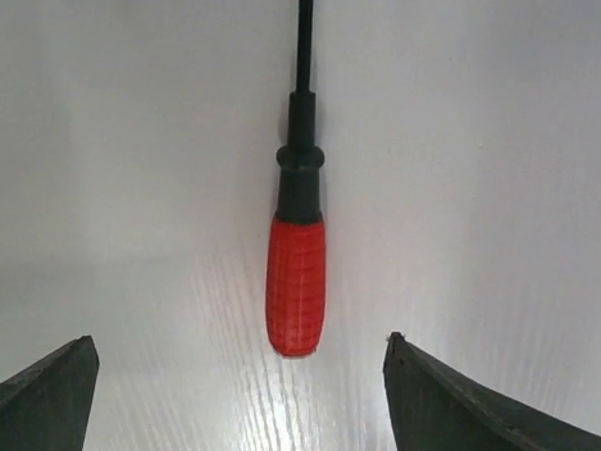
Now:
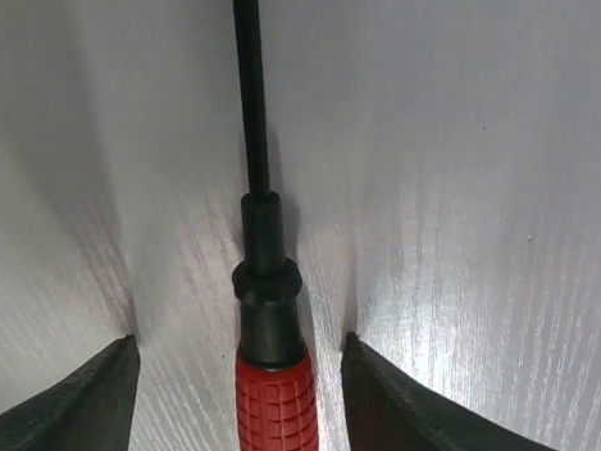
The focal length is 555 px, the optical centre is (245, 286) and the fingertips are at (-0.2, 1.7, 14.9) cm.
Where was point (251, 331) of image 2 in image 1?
[287, 193]
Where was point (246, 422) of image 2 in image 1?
[274, 273]
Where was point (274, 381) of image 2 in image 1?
[301, 233]
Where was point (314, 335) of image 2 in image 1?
[326, 211]
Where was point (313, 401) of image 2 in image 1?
[324, 266]
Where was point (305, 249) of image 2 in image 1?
[327, 143]
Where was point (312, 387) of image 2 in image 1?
[324, 252]
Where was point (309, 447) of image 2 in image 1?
[319, 302]
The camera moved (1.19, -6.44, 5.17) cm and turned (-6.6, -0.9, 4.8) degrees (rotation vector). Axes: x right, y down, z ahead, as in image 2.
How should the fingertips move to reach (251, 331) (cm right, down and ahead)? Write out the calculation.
Match in image 1: (287, 193)
Lens distortion: small
Corrected for the turn = (287, 193) rotated by (6.6, 0.9, -4.8) degrees = (286, 122)
Parallax in y = 122 - 331 = -209 px
Pixels from centre = 122 - 286 = -164 px
Depth = (focal length * move down - pixels from centre * move ahead) / parallax = (555 * (-6.44) - (-164) * 5.17) / (-209) = (-3574.2 - (-847.88)) / (-209) = -2726.32 / (-209) = 13.0 cm
Right of the camera = (x - centre x) * depth / focal length = (251 - 245) * 13.0 / 555 = 0.1 cm
Down from the camera = (y - centre y) * depth / focal length = (331 - 286) * 13.0 / 555 = 1.1 cm
From the fingertips = (right, down, depth) - fingertips = (0.1, 1.1, 13.0) - (-0.2, 1.7, 14.9) = (0.3, -0.6, -1.9) cm
Between the fingers? no
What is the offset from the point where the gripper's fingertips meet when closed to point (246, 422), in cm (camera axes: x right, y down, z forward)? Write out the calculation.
Match in image 1: (274, 273)
Lens distortion: small
Corrected for the turn = (274, 273) rotated by (6.6, 0.9, -4.8) degrees = (279, 206)
Parallax in y = 206 - 422 = -216 px
Pixels from centre = 206 - 286 = -80 px
Depth = (focal length * move down - pixels from centre * move ahead) / parallax = (555 * (-6.44) - (-80) * 5.17) / (-216) = (-3574.2 - (-413.6)) / (-216) = -3160.6 / (-216) = 14.6 cm
Right of the camera = (x - centre x) * depth / focal length = (246 - 245) * 14.6 / 555 = 0.0 cm
Down from the camera = (y - centre y) * depth / focal length = (422 - 286) * 14.6 / 555 = 3.6 cm
From the fingertips = (right, down, depth) - fingertips = (0.0, 3.6, 14.6) - (-0.2, 1.7, 14.9) = (0.2, 1.9, -0.3) cm
Between the fingers? yes
